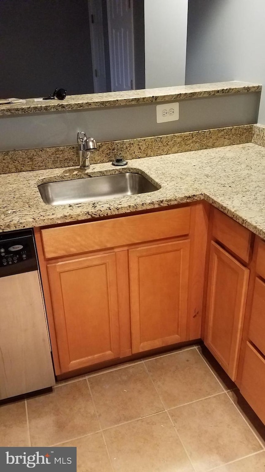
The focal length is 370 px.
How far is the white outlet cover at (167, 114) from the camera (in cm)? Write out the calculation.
Endpoints: (156, 112), (179, 112)
Real span ~ 12.0 cm
Span in pixels = 179 - 156 = 23 px
Distance from the camera = focal length * real span / span in pixels = 370 * 12.0 / 23 = 193.0 cm
